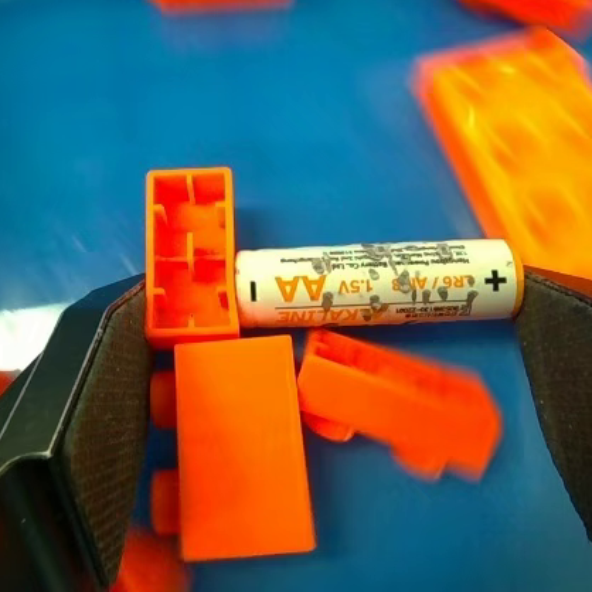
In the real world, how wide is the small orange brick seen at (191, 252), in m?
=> 0.015
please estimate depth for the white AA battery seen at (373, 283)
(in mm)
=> 100
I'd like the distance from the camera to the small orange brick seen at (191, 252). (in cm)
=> 9.7
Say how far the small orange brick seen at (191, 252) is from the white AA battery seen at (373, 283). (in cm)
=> 3.3
